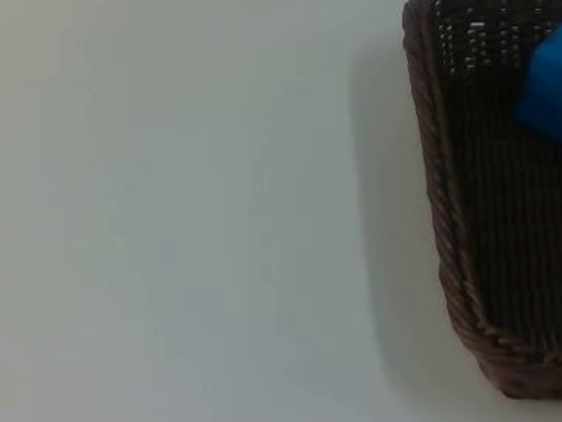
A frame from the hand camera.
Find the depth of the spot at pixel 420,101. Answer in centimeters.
50.2
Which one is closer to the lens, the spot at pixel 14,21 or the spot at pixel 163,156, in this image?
spot at pixel 163,156
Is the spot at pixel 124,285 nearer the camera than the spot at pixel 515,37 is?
Yes
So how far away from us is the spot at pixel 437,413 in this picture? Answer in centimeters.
44.8
